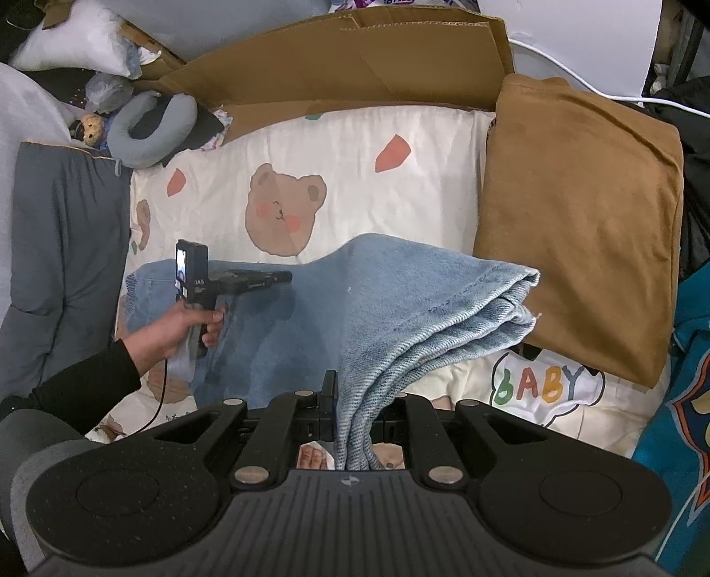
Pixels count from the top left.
1. What depth does the camera see the spot at pixel <131, 111> at? Answer in a sentence.
The estimated depth of the spot at pixel <131, 111> from the camera is 70.3 cm.
2. What depth does the camera see the spot at pixel <514, 429> at? Answer in a sentence.
The estimated depth of the spot at pixel <514, 429> from the camera is 7.3 cm.
3. What depth does the camera see the spot at pixel <329, 73> at? Answer in a sentence.
The estimated depth of the spot at pixel <329, 73> from the camera is 52.2 cm.
4. What depth does the camera see the spot at pixel <404, 231> at? Answer in a sentence.
The estimated depth of the spot at pixel <404, 231> from the camera is 49.1 cm.
5. What depth does the camera see the spot at pixel <77, 344> at? Answer in a sentence.
The estimated depth of the spot at pixel <77, 344> from the camera is 77.9 cm.
6. What depth does the camera see the spot at pixel <390, 156> at? Answer in a sentence.
The estimated depth of the spot at pixel <390, 156> from the camera is 51.9 cm.
7. What's the depth of the spot at pixel <521, 117> in this frame? Answer in a sentence.
The distance from the camera to the spot at pixel <521, 117> is 29.9 cm.
